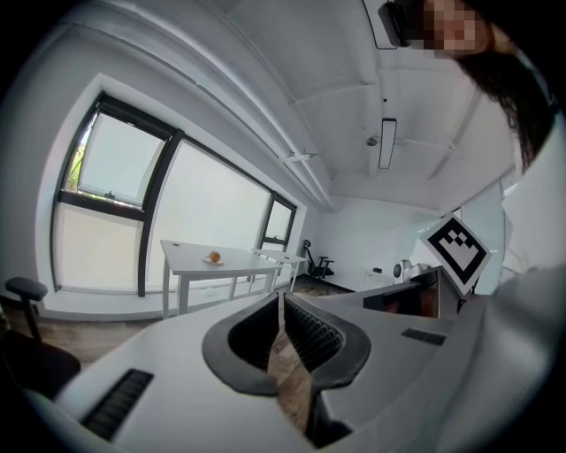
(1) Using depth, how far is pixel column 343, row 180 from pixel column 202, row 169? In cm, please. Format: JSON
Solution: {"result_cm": 352.5}
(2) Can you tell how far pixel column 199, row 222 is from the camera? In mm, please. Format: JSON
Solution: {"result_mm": 1378}
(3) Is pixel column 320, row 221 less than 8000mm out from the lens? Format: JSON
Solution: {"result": true}
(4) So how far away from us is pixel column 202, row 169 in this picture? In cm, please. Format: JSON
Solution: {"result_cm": 127.7}
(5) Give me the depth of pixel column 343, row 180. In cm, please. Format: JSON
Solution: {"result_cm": 352.8}
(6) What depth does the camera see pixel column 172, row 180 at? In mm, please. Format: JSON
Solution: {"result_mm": 1051}
